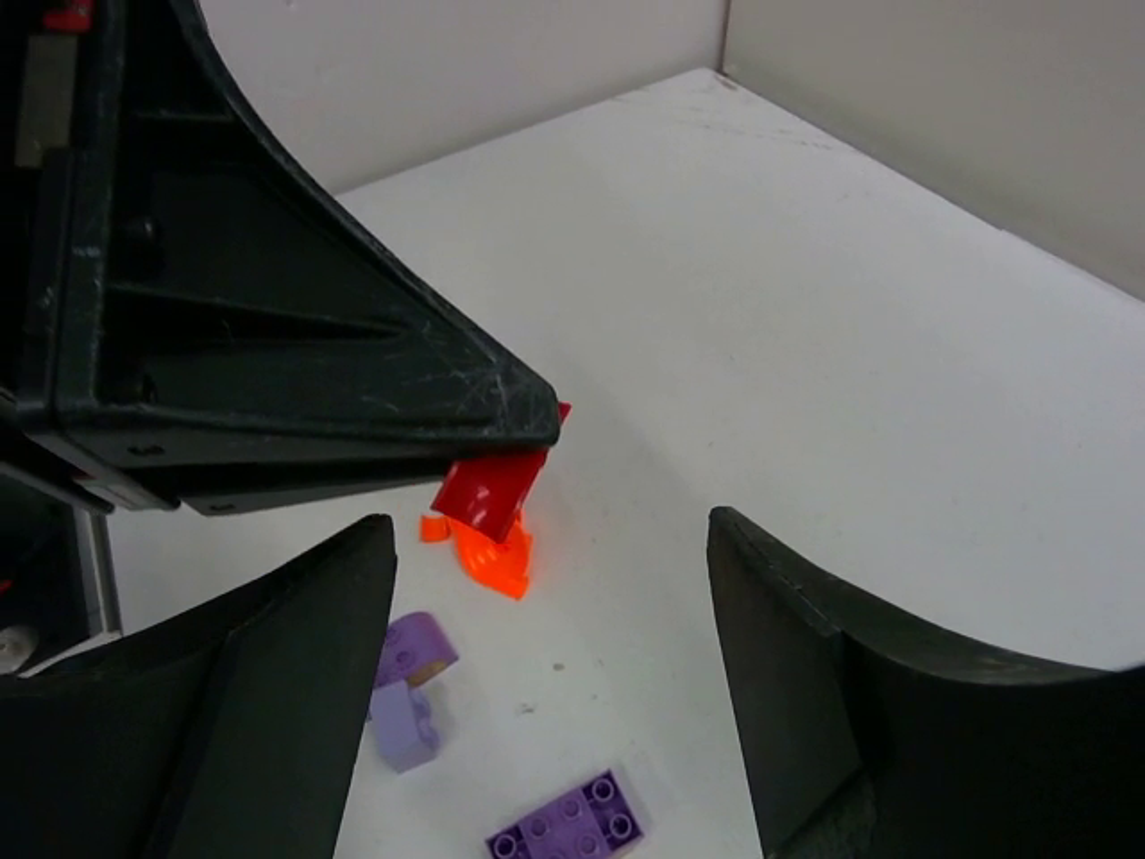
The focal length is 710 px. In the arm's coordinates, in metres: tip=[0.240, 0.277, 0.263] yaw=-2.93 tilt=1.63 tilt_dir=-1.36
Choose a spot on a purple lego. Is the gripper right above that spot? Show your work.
Purple lego: pixel (585, 824)
Going straight down, the gripper lands at: (597, 820)
Gap right in the image ≈ -0.005 m
Gap up in the image ≈ -0.001 m
Image right, in the arm's axes = (cos(yaw), sin(yaw)) = (cos(-2.93), sin(-2.93)) = (-0.978, -0.210)
Image up, in the arm's axes = (-sin(yaw), cos(yaw)) = (0.210, -0.978)
Move = gap right × image right + gap up × image up = -0.005 × (-0.978, -0.210) + (-0.001) × (0.210, -0.978) = (0.005, 0.002) m
Target = tip + move = (0.240, 0.277) + (0.005, 0.002) = (0.245, 0.279) m
Distance to move = √(0.005² + 0.002²) = 0.005 m
Lined up (within 0.02 m)? 0.005 < 0.02, so yes
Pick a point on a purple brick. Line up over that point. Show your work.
Purple brick: pixel (407, 738)
Going straight down, the gripper lands at: (597, 820)
Gap right in the image ≈ -0.087 m
Gap up in the image ≈ 0.034 m
Image right, in the arm's axes = (cos(yaw), sin(yaw)) = (cos(-2.93), sin(-2.93)) = (-0.978, -0.210)
Image up, in the arm's axes = (-sin(yaw), cos(yaw)) = (0.210, -0.978)
Move = gap right × image right + gap up × image up = -0.087 × (-0.978, -0.210) + 0.034 × (0.210, -0.978) = (0.092, -0.015) m
Target = tip + move = (0.240, 0.277) + (0.092, -0.015) = (0.332, 0.262) m
Distance to move = √(0.092² + (-0.015)²) = 0.093 m
Already lined up (within 0.02 m)? 0.093 ≥ 0.02, so no
